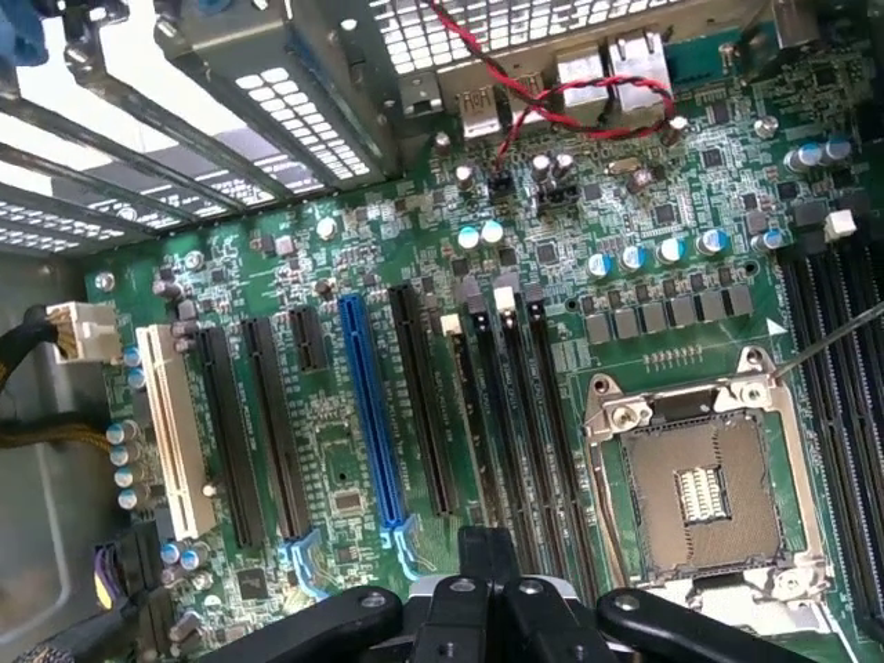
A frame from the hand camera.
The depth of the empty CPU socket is 20.3 cm.
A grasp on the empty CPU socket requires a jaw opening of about 4.8 cm.
